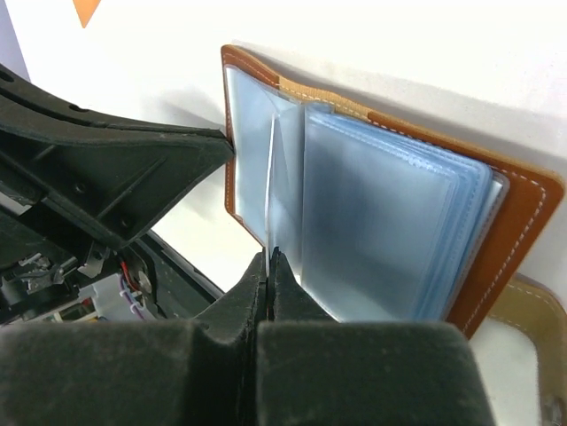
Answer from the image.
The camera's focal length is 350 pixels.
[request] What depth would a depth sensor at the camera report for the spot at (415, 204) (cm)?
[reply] Roughly 11 centimeters.
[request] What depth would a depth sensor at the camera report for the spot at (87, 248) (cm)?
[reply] Roughly 18 centimeters.
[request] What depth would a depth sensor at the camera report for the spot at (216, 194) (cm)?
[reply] Roughly 24 centimeters.
